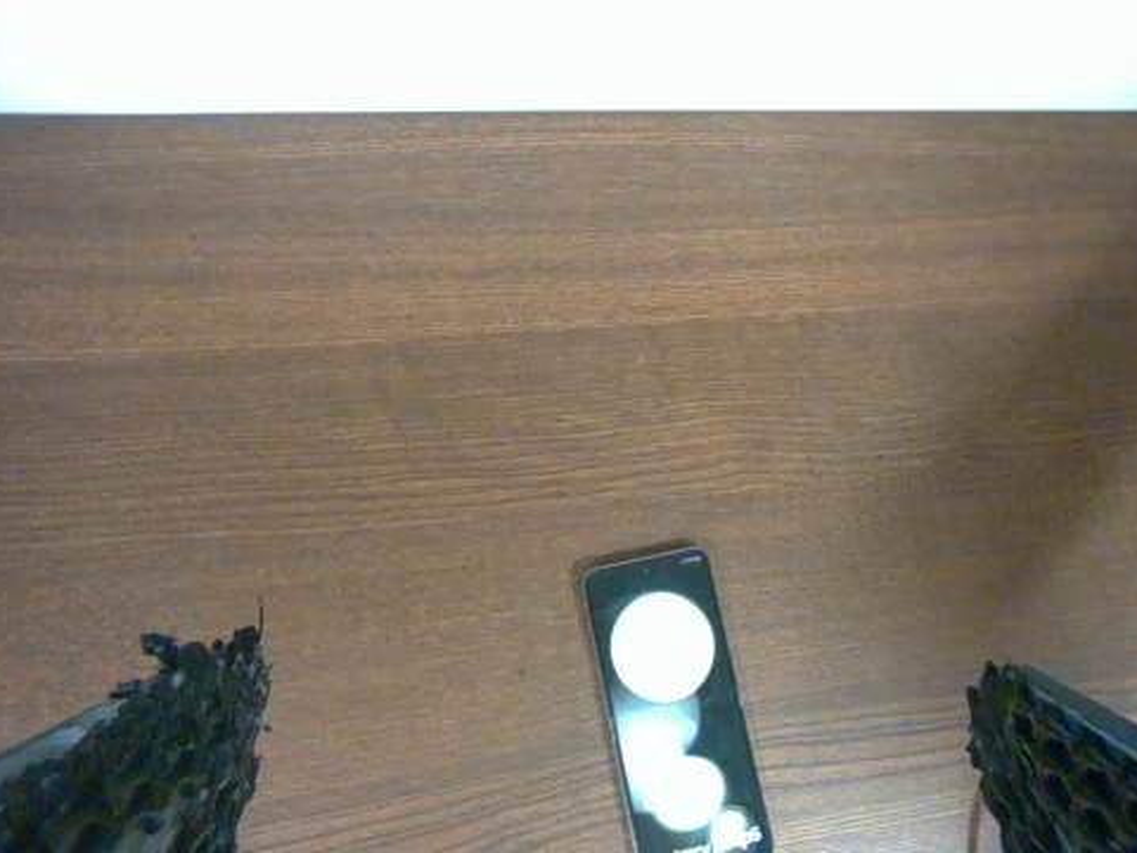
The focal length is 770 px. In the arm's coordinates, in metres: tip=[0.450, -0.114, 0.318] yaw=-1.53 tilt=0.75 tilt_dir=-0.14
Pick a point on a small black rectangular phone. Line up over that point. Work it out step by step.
Small black rectangular phone: pixel (697, 813)
Going straight down, the gripper lands at: (529, 662)
Error right in the image ~ 0.090 m
Error up in the image ~ -0.076 m
Image right, in the arm's axes = (cos(yaw), sin(yaw)) = (cos(-1.53), sin(-1.53)) = (0.041, -0.999)
Image up, in the arm's axes = (-sin(yaw), cos(yaw)) = (0.999, 0.041)
Move = error right * image right + error up * image up = 0.090 * (0.041, -0.999) + (-0.076) * (0.999, 0.041) = (-0.072, -0.093) m
New position = tip + move = (0.450, -0.114) + (-0.072, -0.093) = (0.378, -0.207) m
Distance to move = sqrt((-0.072)**2 + (-0.093)**2) = 0.118 m
Lined up before the move (within 0.02 m)? 0.118 >= 0.02, so no
